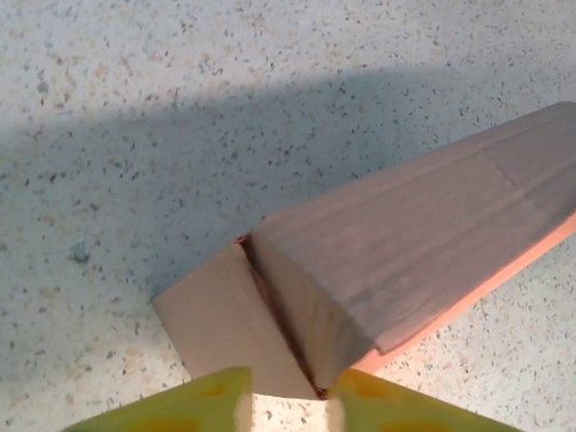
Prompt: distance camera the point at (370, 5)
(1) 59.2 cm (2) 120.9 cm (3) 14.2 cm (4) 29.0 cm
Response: (4) 29.0 cm

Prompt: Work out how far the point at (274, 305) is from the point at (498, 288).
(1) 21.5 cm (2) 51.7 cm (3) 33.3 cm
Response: (1) 21.5 cm

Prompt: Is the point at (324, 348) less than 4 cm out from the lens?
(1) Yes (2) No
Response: (2) No

